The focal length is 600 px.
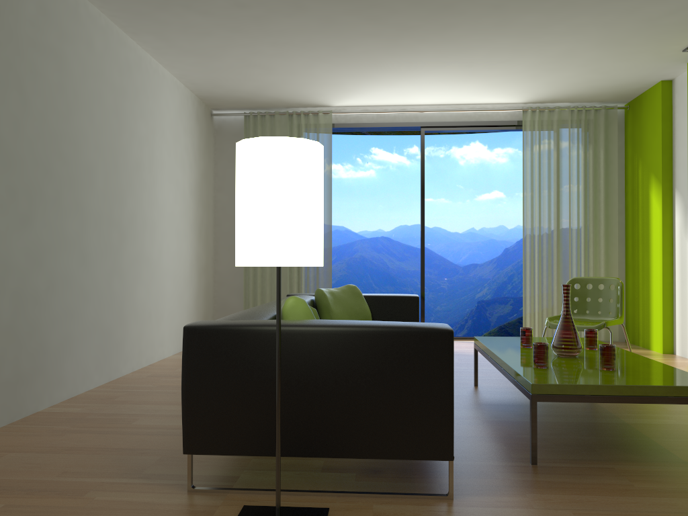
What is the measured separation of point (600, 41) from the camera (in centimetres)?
476

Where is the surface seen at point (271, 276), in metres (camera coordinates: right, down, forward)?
(-0.83, 0.21, 6.79)

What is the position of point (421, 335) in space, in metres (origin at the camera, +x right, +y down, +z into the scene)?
(0.28, 0.28, 2.16)

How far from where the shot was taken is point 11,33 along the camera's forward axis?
3201mm

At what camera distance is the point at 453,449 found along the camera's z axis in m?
2.15

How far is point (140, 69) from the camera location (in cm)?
488

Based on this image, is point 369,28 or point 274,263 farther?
point 369,28

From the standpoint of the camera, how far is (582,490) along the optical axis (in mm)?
2258

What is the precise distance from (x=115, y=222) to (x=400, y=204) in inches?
358

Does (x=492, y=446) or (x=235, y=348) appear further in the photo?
(x=492, y=446)

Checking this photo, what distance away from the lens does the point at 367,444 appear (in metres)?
2.17

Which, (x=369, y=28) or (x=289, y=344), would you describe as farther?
(x=369, y=28)

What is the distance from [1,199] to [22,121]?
18.9 inches

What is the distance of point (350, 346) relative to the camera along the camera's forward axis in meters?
2.17

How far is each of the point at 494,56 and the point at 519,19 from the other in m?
0.78

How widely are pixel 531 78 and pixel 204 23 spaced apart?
10.2 feet

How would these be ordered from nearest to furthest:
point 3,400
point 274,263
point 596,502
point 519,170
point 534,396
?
point 274,263
point 596,502
point 534,396
point 3,400
point 519,170

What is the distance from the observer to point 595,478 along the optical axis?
238cm

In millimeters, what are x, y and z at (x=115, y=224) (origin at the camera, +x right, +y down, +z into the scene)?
(-1699, -252, 4424)

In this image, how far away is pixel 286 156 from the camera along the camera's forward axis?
1.82 m

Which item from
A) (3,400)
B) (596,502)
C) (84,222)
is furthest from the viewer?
(84,222)

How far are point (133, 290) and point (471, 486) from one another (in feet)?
10.9

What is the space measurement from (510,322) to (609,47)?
838 cm
